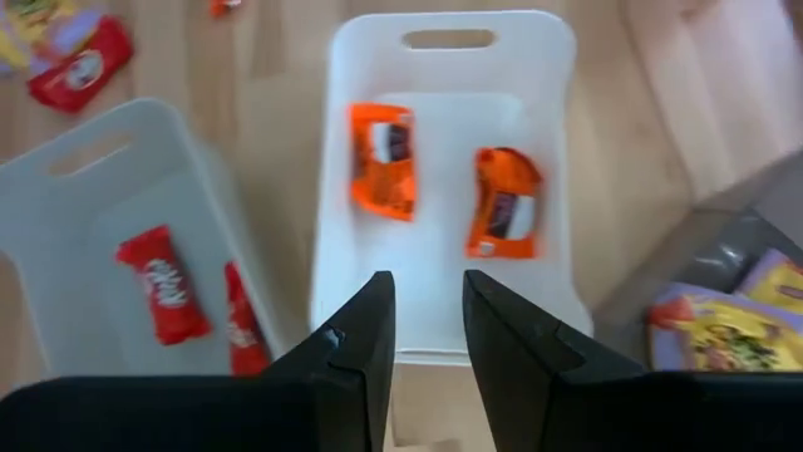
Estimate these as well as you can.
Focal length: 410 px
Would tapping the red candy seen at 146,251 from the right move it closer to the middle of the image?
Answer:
No
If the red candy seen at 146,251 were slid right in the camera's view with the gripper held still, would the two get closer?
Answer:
Yes
